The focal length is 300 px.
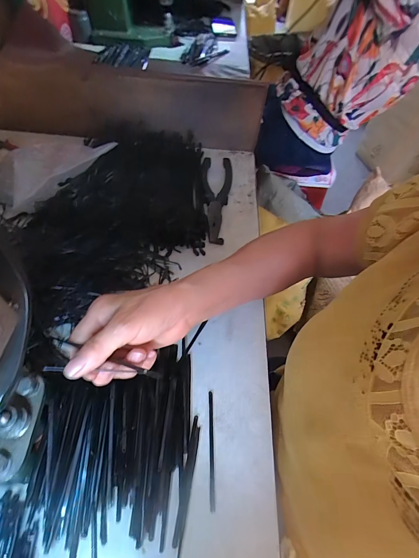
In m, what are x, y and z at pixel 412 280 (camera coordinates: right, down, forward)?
(0.141, 0.001, 0.209)

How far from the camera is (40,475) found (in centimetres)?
25.7

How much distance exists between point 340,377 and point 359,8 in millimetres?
765

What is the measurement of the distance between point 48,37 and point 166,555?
99.5 centimetres

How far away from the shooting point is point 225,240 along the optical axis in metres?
0.44

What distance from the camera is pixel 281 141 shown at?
2.698 ft

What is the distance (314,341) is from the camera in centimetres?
26.5

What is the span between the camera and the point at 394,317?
0.21m

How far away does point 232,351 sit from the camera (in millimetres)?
338

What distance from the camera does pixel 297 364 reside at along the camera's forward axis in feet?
0.90

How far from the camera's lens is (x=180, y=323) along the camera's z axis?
26.6 centimetres

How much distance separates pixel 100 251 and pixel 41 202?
10.5cm

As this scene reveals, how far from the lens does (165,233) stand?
424 mm

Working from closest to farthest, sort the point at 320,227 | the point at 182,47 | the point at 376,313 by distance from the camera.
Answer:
the point at 376,313 < the point at 320,227 < the point at 182,47

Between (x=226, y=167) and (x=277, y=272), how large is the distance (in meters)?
0.26

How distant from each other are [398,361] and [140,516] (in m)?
0.23

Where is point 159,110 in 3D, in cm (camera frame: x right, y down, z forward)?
(-8.7, -29.4, 52.4)

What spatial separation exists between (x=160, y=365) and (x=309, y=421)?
15.0 centimetres

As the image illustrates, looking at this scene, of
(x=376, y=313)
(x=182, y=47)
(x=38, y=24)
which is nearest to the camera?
(x=376, y=313)

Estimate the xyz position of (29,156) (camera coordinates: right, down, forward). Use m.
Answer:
(-0.244, -0.166, 0.406)

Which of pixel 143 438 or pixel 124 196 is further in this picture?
pixel 124 196

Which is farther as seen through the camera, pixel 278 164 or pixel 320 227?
pixel 278 164

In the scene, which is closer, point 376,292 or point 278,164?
point 376,292
